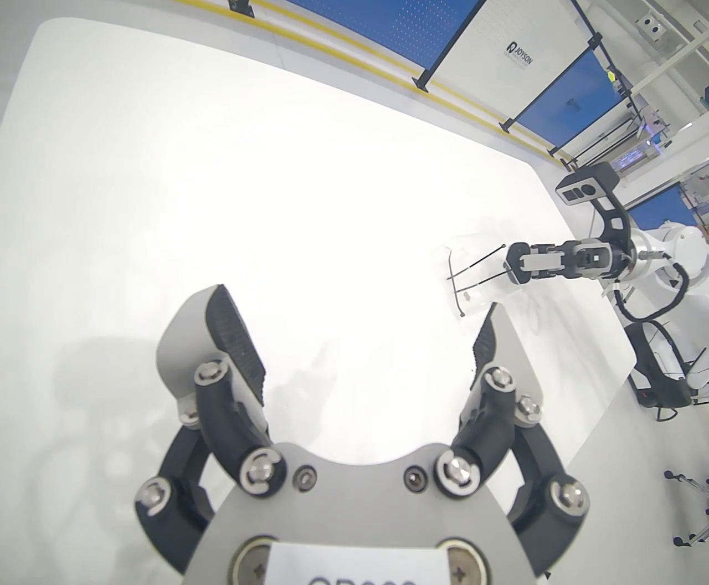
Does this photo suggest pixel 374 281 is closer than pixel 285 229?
No

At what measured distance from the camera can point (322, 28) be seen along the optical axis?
5.379 feet

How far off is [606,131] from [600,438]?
4.268 meters

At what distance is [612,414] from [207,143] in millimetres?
2609

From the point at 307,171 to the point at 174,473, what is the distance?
28.2cm

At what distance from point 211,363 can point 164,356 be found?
0.015 meters

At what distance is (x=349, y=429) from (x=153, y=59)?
0.389 metres

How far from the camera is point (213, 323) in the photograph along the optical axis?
0.283 feet

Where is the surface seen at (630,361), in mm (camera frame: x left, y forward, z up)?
(-608, 553, -155)

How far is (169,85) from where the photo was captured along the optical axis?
23.6 centimetres

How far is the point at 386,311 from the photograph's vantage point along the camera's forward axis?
26.5 cm

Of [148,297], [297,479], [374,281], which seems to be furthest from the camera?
[374,281]

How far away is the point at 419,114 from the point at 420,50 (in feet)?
1.579

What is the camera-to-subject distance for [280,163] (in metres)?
0.270

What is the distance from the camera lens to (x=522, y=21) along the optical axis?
192.7 centimetres

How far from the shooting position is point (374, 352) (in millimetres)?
239

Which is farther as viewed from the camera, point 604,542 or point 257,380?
point 604,542

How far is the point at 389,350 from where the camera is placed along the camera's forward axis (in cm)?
24.8

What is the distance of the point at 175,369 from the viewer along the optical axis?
78mm

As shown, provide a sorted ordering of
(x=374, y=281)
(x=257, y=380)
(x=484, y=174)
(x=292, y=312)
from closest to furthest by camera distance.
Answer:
(x=257, y=380) < (x=292, y=312) < (x=374, y=281) < (x=484, y=174)

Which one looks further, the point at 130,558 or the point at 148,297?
the point at 148,297

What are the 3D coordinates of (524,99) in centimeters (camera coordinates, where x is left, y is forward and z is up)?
(-180.7, 275.3, 212.5)

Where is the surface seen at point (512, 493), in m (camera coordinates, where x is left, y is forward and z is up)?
(-0.153, 0.254, -0.203)
